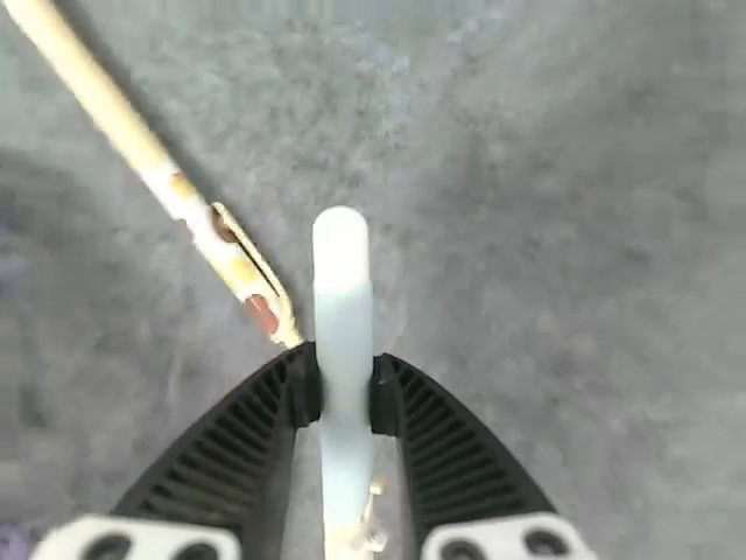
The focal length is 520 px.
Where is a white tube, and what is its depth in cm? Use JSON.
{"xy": [343, 291], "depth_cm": 11.1}
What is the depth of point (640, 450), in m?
0.21
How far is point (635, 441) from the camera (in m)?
0.21
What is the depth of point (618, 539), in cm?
21.5
